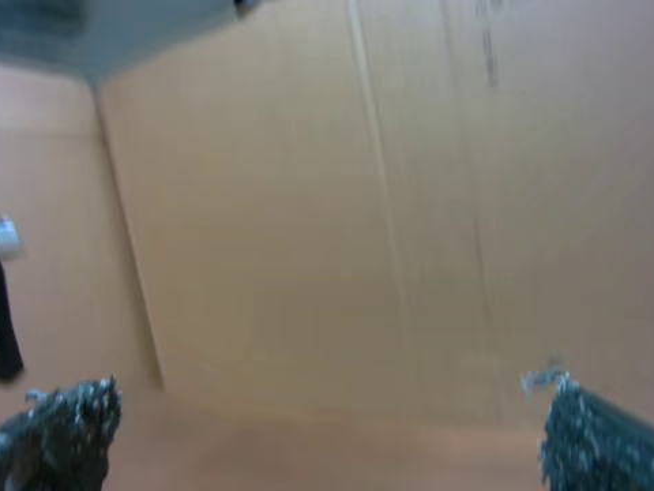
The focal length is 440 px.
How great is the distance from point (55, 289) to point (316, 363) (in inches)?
24.16

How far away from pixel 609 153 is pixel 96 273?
106.5 cm

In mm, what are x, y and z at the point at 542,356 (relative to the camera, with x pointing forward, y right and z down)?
(630, 313, 161)

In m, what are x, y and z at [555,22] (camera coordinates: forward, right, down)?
(0.544, 0.288, -0.281)

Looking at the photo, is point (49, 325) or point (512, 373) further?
point (49, 325)

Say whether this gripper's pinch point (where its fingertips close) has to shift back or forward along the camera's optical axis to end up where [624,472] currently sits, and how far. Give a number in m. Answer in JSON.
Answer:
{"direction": "back", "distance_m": 0.023}

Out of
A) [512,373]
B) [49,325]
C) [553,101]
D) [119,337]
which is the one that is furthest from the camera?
[119,337]

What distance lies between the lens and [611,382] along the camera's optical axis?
0.589 m

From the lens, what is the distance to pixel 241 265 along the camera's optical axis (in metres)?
0.900

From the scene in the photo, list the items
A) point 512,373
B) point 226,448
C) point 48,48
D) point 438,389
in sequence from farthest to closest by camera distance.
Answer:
1. point 48,48
2. point 226,448
3. point 438,389
4. point 512,373

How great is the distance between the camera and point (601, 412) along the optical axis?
7.8 centimetres

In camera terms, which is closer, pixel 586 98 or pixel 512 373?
pixel 586 98

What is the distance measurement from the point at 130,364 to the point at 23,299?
29.8 cm

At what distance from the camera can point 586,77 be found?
538 mm

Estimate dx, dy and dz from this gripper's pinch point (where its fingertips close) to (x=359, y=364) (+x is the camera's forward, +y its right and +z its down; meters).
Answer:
(0.703, 0.057, 0.181)

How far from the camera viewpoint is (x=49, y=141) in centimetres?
101.7

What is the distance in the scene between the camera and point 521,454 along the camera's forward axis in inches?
24.06

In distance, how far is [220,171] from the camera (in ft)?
2.901

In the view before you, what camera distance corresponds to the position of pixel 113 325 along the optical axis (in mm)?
1094

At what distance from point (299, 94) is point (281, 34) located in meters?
0.107

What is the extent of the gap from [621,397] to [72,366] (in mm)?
1064

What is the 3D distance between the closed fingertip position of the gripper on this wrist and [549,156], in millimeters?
584

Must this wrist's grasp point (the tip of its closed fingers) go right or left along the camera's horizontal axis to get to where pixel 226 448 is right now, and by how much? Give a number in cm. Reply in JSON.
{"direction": "left", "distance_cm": 17.9}

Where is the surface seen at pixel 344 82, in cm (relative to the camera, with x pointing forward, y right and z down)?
(71.1, 2.8, -26.3)

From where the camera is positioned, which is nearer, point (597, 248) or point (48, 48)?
point (597, 248)

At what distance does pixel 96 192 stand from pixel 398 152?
78.6 centimetres

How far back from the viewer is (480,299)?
2.170 feet
